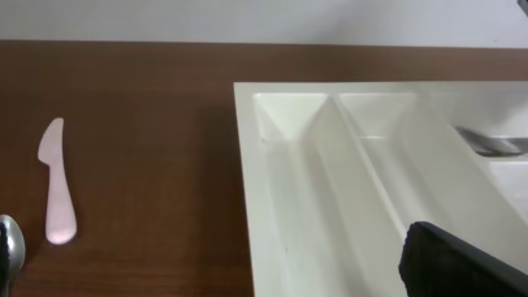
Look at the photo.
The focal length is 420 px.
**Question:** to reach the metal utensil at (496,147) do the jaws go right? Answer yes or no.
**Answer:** Yes.

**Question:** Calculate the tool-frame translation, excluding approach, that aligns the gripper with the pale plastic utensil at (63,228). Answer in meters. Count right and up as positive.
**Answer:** [-0.104, -0.147]

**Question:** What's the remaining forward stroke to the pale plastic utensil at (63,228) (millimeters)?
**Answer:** 162

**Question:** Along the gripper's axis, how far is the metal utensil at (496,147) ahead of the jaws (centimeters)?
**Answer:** 26.5

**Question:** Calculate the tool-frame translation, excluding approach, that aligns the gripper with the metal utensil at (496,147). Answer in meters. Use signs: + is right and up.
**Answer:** [0.273, -0.143]

